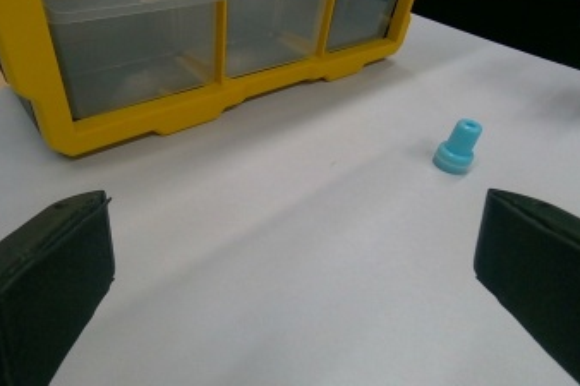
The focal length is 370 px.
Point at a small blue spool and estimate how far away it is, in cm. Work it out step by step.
Pixel: (455, 151)
Endpoints: (446, 172), (471, 121)
Size in the image = √((471 - 446)² + (172 - 121)²) = 57 px
Actual size ≈ 4.1 cm
Distance from the camera = focal length × actual size / size in the image = 370 × 4.1 / 57 = 26.6 cm
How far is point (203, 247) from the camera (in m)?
0.208
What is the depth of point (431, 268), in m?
0.212
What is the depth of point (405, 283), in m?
0.202
